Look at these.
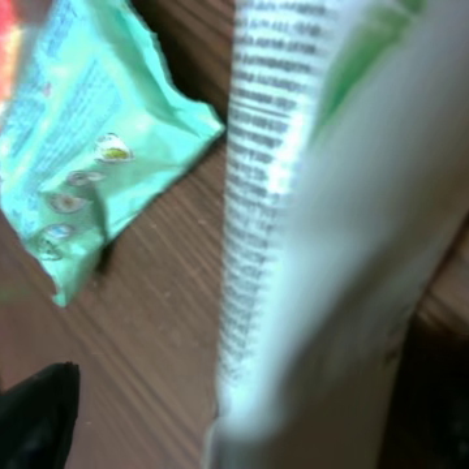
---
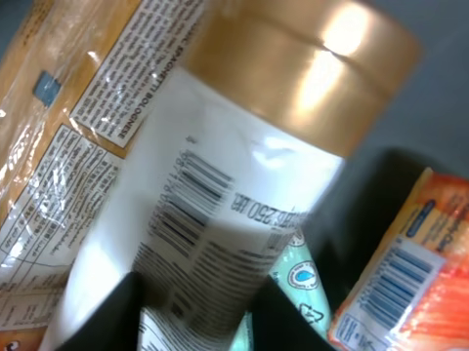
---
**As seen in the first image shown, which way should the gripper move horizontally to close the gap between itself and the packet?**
Left.

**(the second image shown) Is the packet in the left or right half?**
Right.

